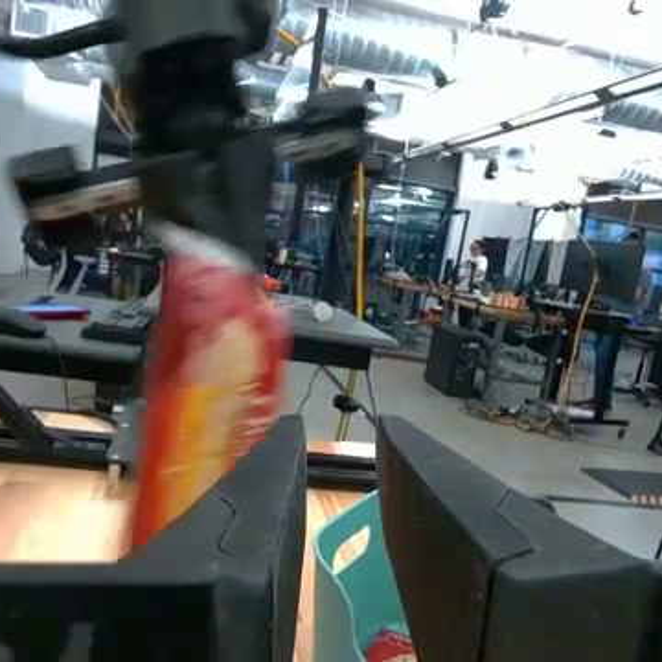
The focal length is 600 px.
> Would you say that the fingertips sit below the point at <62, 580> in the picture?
No
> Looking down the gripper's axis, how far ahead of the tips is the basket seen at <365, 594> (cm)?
Approximately 24.8 centimetres
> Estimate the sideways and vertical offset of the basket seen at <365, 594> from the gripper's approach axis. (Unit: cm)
4.5 centimetres to the right and 28.0 centimetres down
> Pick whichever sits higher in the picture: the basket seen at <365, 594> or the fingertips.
The fingertips
